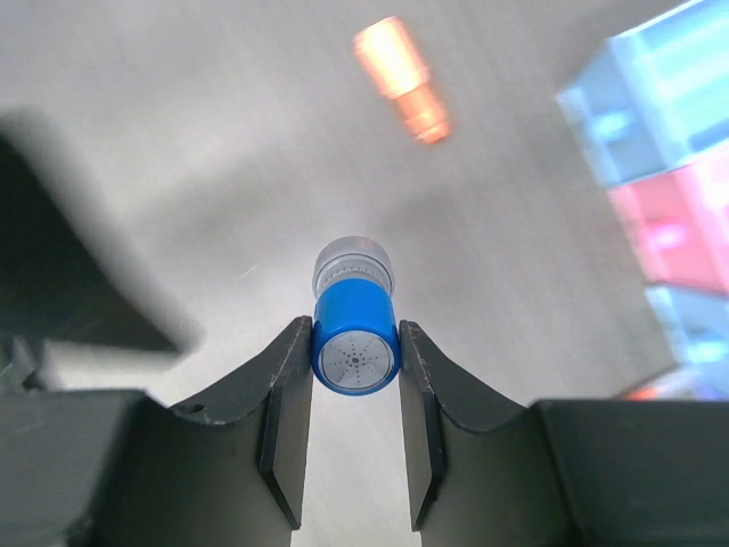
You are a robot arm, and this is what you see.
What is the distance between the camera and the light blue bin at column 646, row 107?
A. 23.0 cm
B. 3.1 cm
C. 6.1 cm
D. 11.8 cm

A

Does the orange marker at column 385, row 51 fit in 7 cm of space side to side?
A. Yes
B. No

A

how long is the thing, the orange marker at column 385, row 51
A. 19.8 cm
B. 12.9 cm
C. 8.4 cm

C

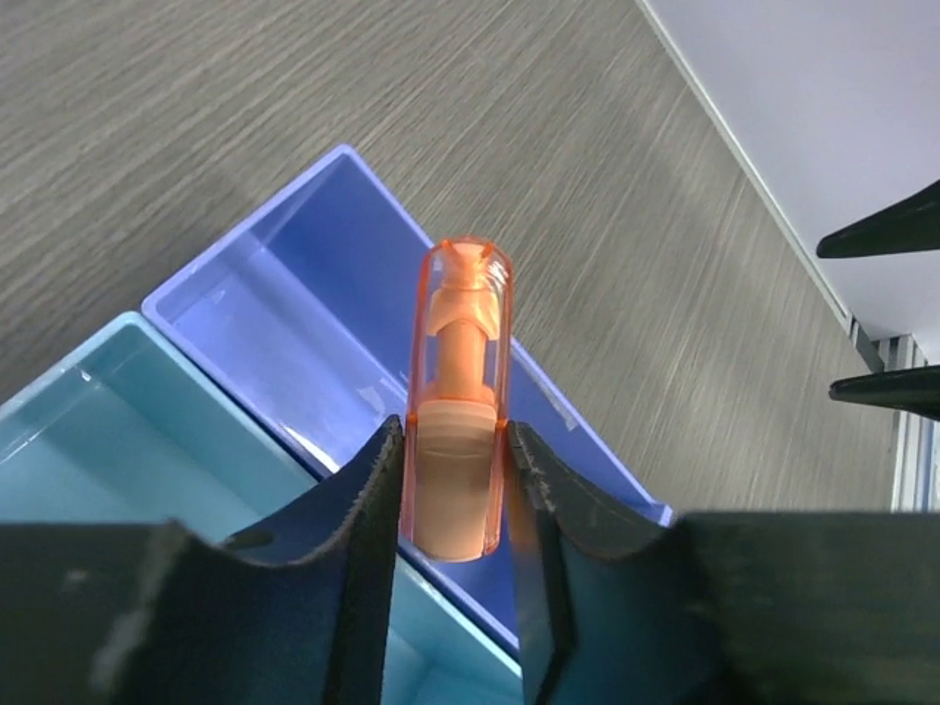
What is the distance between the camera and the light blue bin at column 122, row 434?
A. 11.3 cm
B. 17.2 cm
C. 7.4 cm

B

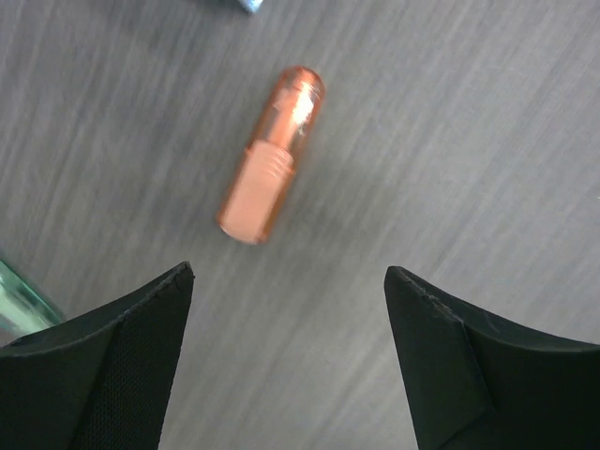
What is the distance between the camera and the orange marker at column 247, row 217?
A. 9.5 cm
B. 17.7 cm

B

